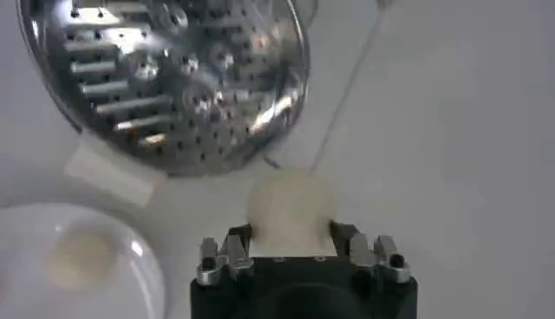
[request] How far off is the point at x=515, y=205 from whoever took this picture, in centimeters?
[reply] Roughly 95.1 centimeters.
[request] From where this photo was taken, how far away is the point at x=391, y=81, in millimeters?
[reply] 722 millimeters.
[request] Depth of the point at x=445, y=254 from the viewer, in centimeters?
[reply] The depth is 79.5 centimeters.
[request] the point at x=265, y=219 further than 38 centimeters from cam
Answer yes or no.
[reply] No
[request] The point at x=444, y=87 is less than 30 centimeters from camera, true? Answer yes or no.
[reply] No
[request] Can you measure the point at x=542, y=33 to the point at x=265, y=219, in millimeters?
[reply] That's roughly 1378 millimeters.
